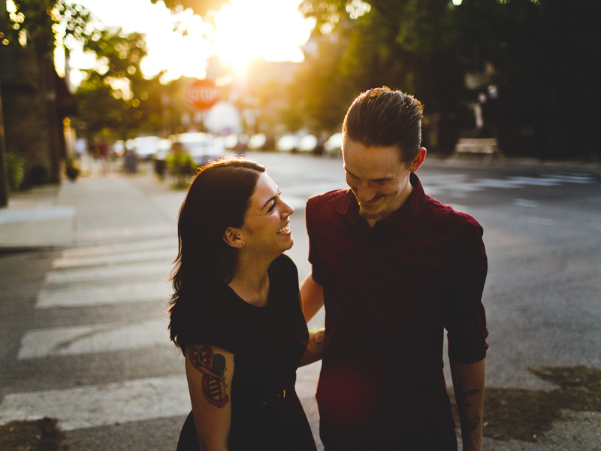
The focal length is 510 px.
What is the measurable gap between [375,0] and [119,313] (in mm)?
25224

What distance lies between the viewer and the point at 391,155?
1.65 m

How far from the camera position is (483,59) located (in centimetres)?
2433

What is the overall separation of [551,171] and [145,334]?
1986 centimetres

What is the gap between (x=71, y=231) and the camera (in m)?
10.1

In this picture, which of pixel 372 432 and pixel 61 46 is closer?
pixel 372 432

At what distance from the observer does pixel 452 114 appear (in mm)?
33813

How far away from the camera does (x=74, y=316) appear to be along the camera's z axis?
531 centimetres

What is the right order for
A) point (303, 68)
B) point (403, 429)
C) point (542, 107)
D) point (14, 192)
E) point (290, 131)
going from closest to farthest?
point (403, 429) → point (14, 192) → point (542, 107) → point (303, 68) → point (290, 131)

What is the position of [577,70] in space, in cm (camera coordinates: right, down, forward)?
(1156, -648, 2136)

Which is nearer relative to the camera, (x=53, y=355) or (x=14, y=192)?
(x=53, y=355)

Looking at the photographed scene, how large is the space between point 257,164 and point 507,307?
4.23 meters

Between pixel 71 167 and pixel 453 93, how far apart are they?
22.9 m

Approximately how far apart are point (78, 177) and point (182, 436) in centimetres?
2762

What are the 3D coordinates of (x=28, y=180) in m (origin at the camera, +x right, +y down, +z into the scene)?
(-10.54, -1.73, 19.33)

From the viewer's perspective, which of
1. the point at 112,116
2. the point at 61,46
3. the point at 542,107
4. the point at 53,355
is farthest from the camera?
the point at 112,116

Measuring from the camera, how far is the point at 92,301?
5.81 meters

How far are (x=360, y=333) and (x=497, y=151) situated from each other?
1003 inches

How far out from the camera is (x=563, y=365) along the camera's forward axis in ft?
13.1

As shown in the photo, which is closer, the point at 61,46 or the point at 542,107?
the point at 61,46

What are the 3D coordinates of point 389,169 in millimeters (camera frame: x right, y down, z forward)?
(290, -183, 1657)

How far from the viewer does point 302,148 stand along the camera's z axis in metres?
47.0

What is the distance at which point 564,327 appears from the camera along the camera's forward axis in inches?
187
